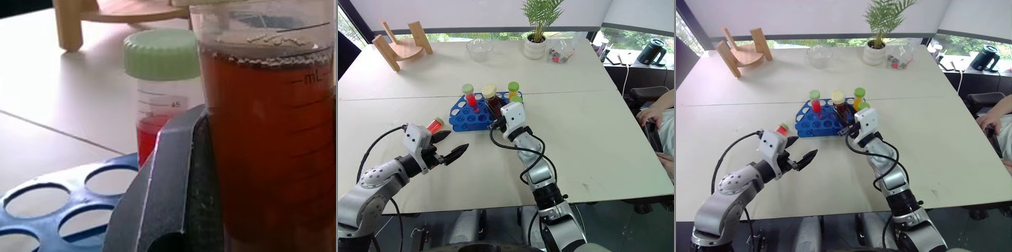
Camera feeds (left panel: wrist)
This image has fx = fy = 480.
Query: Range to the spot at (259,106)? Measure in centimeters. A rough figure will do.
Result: 8 centimeters
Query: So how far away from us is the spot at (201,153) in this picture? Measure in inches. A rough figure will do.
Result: 3 inches
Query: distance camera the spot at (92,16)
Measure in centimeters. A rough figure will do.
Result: 58 centimeters
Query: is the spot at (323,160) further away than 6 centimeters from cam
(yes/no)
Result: yes
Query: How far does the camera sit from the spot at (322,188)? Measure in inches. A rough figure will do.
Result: 3 inches
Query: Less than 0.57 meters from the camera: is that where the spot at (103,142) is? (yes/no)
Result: yes
